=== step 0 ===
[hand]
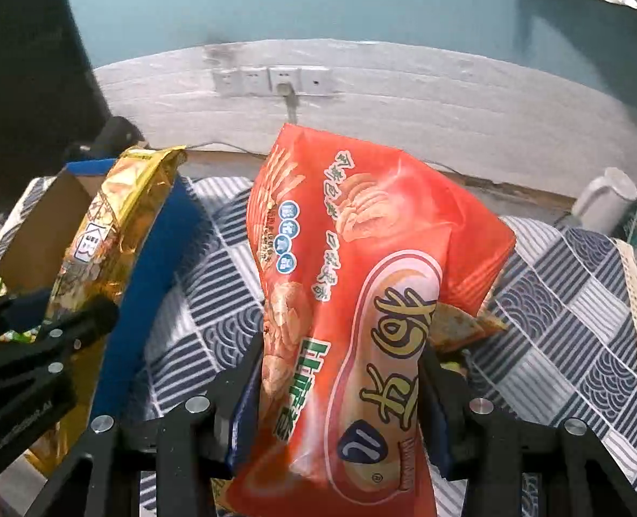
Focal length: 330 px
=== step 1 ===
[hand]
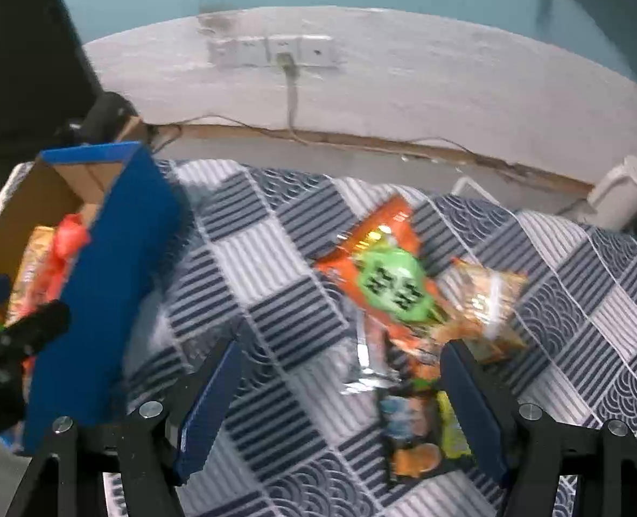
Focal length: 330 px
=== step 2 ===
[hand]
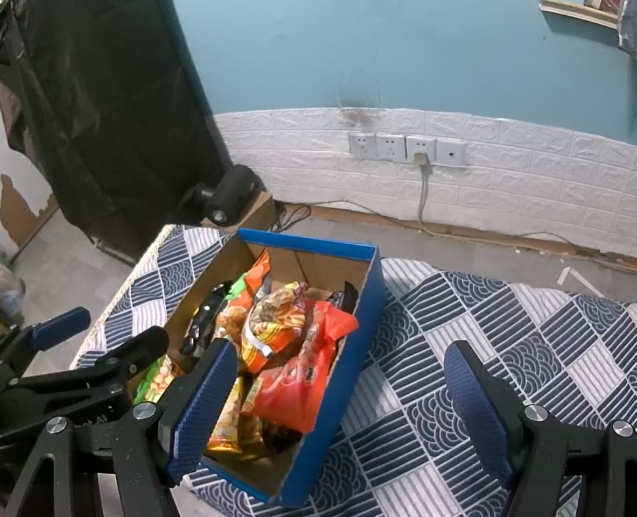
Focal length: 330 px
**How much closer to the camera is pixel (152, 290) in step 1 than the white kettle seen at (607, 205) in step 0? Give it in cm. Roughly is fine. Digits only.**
29

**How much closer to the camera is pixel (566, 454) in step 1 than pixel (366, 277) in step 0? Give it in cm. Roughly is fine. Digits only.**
4

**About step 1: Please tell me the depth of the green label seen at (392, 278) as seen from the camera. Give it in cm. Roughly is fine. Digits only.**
23

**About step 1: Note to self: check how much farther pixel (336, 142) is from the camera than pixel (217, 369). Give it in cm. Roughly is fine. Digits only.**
83

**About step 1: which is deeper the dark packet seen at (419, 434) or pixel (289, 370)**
pixel (289, 370)

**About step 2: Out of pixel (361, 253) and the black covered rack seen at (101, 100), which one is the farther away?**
black covered rack seen at (101, 100)

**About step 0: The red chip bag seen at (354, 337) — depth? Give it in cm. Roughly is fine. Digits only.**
9

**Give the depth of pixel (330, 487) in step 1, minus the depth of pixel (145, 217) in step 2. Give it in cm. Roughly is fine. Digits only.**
-74

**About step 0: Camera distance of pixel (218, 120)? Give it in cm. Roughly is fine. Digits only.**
95

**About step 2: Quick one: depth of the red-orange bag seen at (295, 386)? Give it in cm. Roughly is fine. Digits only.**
28

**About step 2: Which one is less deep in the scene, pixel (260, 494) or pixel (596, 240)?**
pixel (260, 494)

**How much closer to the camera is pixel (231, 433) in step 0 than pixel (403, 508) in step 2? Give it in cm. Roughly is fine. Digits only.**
20

